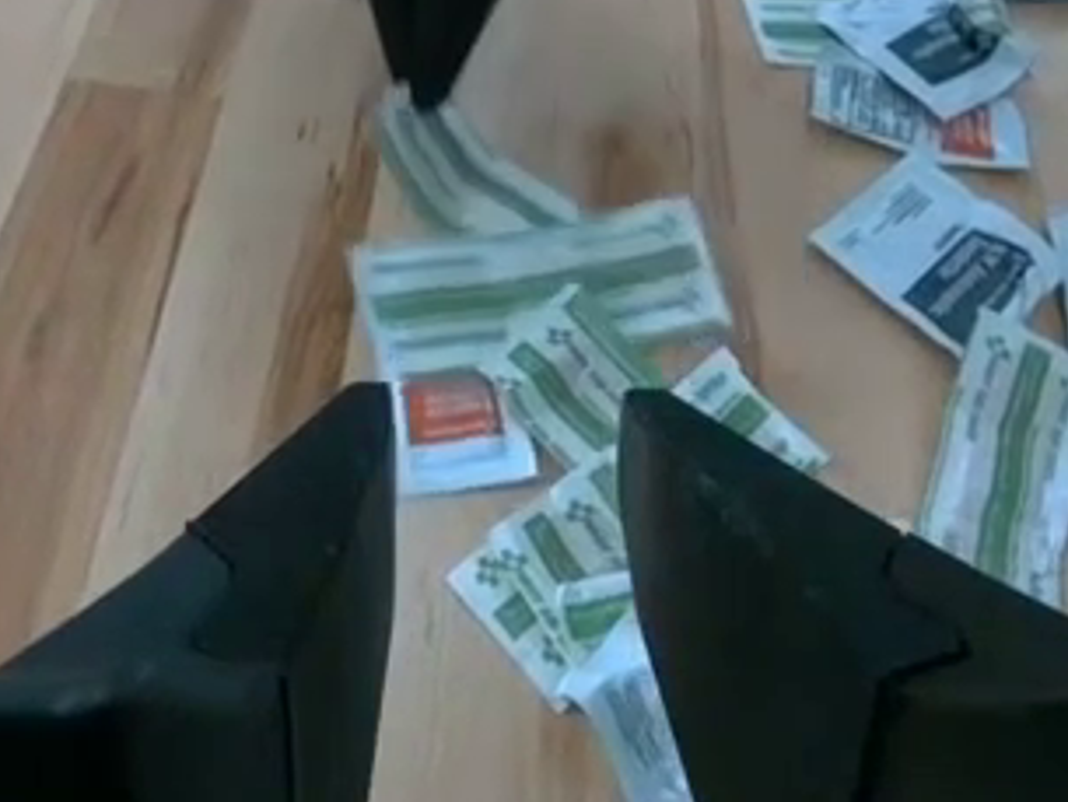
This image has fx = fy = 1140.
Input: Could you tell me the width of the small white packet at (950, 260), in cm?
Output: Just about 4.9 centimetres.
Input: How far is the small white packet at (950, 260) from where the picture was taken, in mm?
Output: 291 millimetres, roughly.
